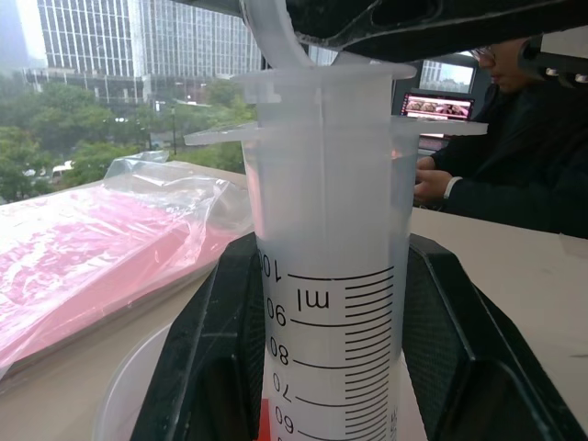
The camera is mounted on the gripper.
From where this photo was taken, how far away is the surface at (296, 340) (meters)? 0.079 metres.
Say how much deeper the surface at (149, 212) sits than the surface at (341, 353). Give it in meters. 0.295 metres.
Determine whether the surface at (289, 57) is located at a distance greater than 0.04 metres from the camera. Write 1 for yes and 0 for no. 1
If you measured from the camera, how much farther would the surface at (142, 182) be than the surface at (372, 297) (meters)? 0.365 metres.
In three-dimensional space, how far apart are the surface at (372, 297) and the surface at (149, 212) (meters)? 0.342 metres.
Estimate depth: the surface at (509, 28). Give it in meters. 0.055 metres.
